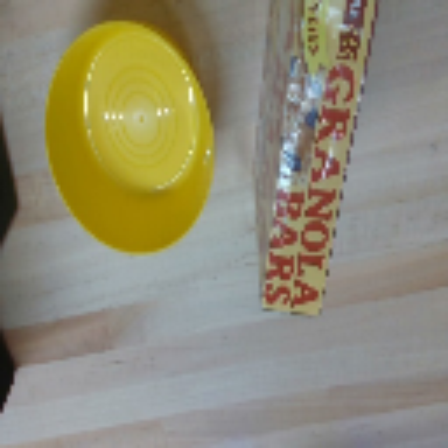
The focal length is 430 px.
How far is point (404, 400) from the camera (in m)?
0.438
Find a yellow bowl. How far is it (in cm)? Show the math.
Position in the image: (131, 134)
Endpoints: (47, 136), (211, 136)
Span in pixels = 211 - 47 = 164 px
True span ≈ 11.7 cm
Depth = focal length · true span / span in pixels = 430 · 11.7 / 164 = 30.7 cm
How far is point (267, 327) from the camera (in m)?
0.406
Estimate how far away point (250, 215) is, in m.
0.363
